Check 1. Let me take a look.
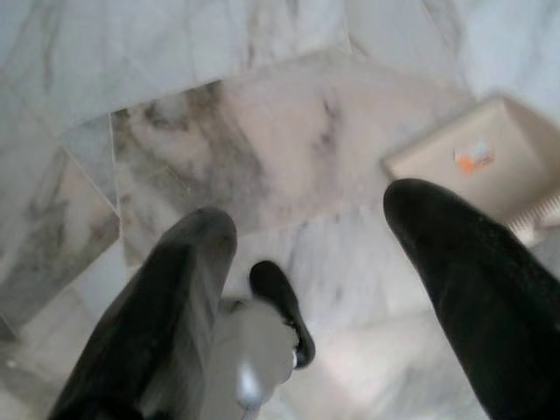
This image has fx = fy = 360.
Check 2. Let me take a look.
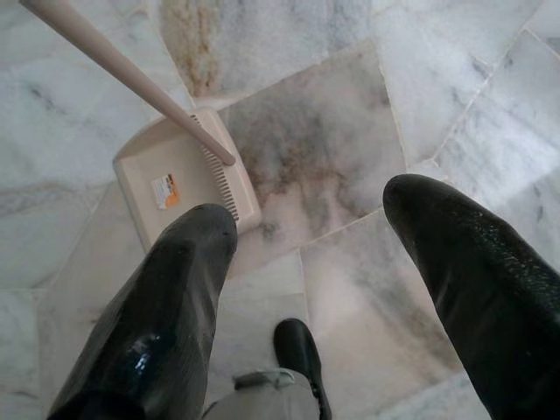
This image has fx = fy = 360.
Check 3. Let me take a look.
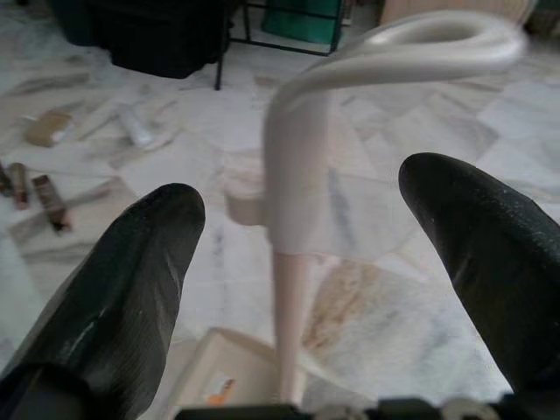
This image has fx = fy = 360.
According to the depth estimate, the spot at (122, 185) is 1.016 m from the camera.
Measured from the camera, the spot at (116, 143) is 1.125 m away.
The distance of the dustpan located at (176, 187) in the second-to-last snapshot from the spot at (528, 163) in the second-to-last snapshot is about 0.647 m.
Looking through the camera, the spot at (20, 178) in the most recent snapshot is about 0.981 m away.
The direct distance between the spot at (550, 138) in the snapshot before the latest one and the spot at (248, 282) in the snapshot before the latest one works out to 0.613 m.
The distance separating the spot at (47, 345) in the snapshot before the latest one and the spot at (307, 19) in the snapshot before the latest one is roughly 0.808 m.
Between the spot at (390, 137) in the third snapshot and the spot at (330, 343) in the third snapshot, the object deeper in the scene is the spot at (390, 137) in the third snapshot.
